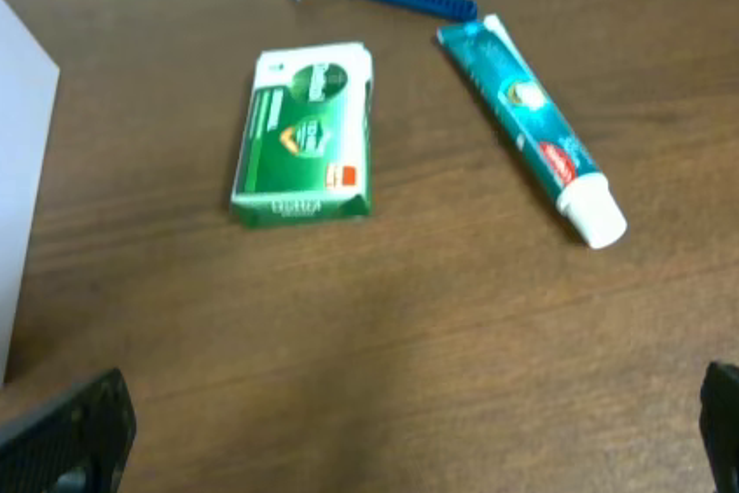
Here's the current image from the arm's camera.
Q: Rejecting the object shown lower in the frame, which of the toothpaste tube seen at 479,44 or the green packet seen at 299,184 would be chosen?
A: the toothpaste tube
Q: If the toothpaste tube were knocked directly away from the green packet seen at 299,184, would it slide toward the right or left edge of the picture?
A: right
Q: If the image is turned a quarter turn clockwise, does the toothpaste tube end up higher or lower than the green packet seen at 299,184?
A: lower
Q: If fog creeps into the image from the top edge, which of the toothpaste tube or the green packet seen at 299,184 is swallowed first?
A: the toothpaste tube
